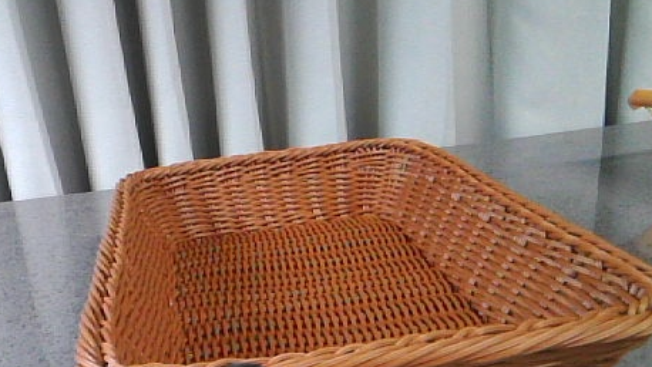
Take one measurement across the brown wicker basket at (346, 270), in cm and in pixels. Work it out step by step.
True span ~ 25.3 cm
Edges: (101, 243), (627, 353)
Span in pixels = sqrt((627 - 101)**2 + (353 - 243)**2) = 537 px
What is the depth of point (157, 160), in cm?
72.7
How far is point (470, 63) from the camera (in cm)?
72.3
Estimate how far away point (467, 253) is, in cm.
40.2
